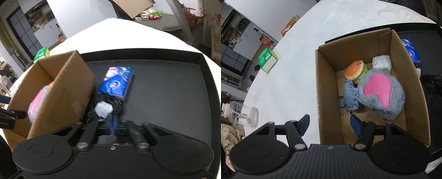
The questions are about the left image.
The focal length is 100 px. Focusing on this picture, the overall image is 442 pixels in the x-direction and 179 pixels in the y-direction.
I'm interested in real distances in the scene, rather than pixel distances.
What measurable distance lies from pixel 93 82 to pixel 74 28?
4.652 ft

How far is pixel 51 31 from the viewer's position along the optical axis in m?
1.824

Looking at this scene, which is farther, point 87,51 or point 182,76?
point 87,51

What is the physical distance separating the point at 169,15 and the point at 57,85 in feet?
2.736

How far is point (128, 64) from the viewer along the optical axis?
22.5 centimetres

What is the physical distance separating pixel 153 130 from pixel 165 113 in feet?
0.240

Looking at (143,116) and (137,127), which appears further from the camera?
(143,116)

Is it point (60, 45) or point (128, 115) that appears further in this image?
point (60, 45)

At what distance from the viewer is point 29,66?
2.164 metres

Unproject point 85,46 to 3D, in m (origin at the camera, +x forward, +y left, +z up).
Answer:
(0.380, 0.110, 0.180)

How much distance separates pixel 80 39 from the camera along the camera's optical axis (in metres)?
0.474

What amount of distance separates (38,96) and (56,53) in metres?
0.457

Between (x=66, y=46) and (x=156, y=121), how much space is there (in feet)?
1.860

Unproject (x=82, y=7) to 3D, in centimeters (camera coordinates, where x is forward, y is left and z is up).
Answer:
(101.6, 41.9, 115.1)

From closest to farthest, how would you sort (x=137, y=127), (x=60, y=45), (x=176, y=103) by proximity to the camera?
(x=137, y=127), (x=176, y=103), (x=60, y=45)

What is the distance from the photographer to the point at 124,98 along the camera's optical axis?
0.171 metres

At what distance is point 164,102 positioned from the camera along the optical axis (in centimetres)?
14.9

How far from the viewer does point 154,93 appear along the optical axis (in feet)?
0.538

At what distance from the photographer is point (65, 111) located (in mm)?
129

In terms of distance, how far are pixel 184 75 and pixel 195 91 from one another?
42 millimetres

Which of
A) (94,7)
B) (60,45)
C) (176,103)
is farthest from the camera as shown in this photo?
(94,7)

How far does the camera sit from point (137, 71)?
206 mm

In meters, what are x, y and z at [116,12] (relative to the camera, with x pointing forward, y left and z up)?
(0.541, -0.028, 0.529)
